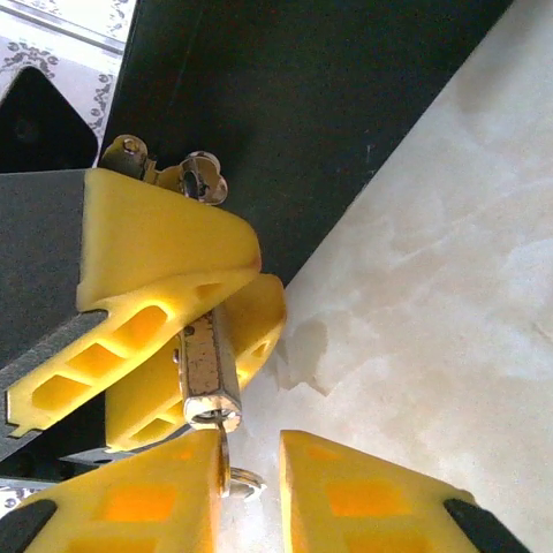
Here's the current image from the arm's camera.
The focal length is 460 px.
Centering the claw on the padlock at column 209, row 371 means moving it 0.9 centimeters left and 1.3 centimeters up.
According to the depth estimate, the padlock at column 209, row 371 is 9.6 centimeters from the camera.
